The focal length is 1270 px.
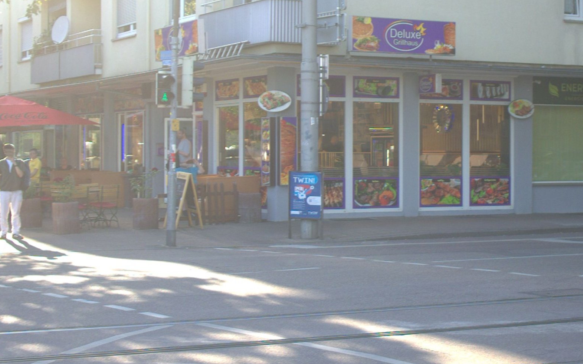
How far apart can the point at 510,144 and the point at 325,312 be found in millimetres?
17540

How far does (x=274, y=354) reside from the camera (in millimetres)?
10091

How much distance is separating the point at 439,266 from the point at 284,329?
707cm

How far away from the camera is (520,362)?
31.3 ft

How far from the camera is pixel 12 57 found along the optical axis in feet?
152

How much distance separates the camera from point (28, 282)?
15961 mm

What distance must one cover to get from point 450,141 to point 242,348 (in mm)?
22006

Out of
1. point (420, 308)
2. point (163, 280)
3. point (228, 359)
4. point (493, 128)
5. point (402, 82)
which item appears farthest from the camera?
point (493, 128)

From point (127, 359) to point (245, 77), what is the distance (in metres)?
18.8

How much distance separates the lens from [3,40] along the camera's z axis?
47214 mm

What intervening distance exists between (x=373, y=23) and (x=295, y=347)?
15.8 metres

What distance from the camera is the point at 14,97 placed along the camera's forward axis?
131 feet

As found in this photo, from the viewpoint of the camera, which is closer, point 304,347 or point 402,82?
point 304,347

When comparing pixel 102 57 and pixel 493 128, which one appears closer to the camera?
pixel 493 128

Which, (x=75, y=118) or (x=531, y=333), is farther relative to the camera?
(x=75, y=118)

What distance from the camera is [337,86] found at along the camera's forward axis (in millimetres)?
26715

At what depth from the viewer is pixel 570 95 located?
29.6 m

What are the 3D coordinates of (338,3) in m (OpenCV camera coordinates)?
(0.88, -3.33, 23.76)

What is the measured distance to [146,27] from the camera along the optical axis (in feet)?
111

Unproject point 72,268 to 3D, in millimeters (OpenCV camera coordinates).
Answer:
(-3072, 1203, 17861)

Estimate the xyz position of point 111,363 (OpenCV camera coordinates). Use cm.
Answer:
(-135, 136, 956)

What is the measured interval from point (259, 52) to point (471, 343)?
56.5 feet

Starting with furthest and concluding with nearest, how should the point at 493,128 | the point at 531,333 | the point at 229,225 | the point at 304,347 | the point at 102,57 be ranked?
the point at 102,57 → the point at 493,128 → the point at 229,225 → the point at 531,333 → the point at 304,347
